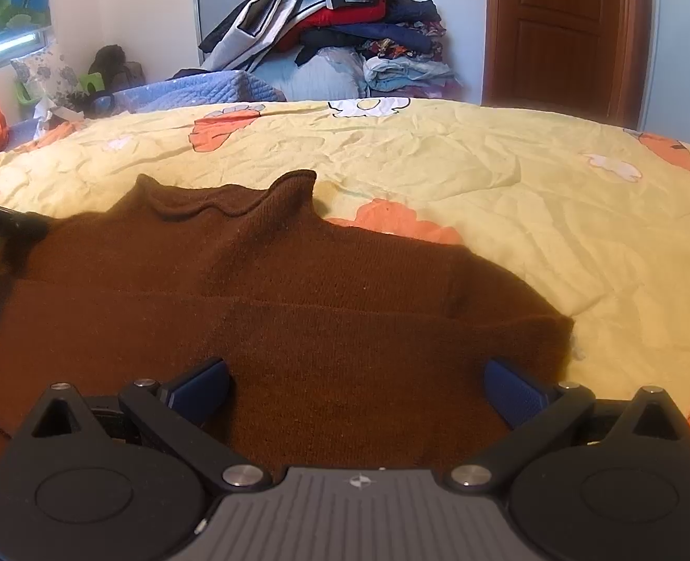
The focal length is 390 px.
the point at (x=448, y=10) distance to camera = 168 cm
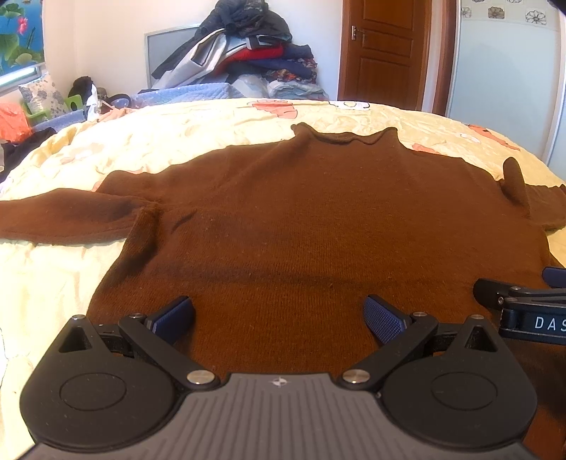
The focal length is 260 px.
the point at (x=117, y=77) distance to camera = 185 cm
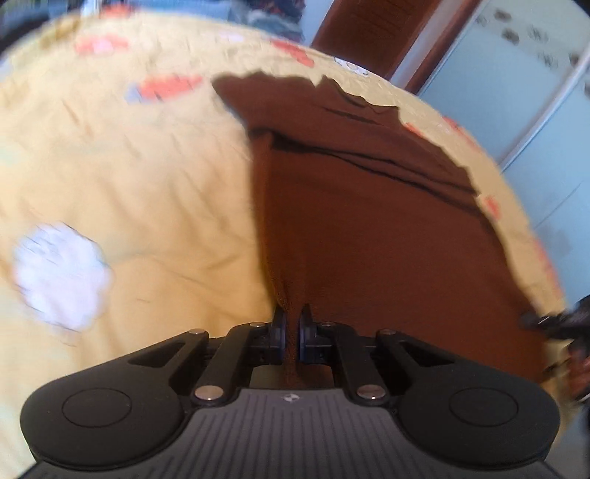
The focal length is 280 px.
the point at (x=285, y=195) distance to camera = 20 cm
